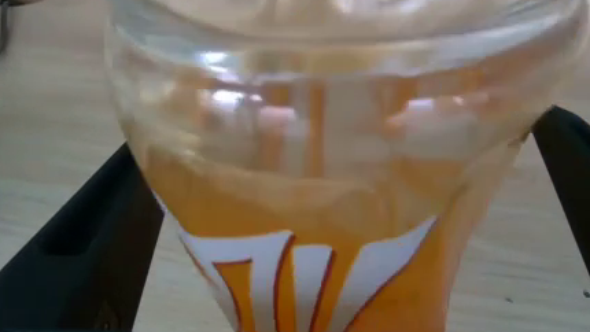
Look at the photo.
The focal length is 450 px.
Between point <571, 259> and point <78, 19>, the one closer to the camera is point <571, 259>.
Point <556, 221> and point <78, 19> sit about 43.7cm from each other.
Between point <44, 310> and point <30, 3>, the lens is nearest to point <44, 310>.
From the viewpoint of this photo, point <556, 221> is 21.7cm away.
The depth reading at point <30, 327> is 6.6cm.
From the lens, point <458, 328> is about 18.4cm away.
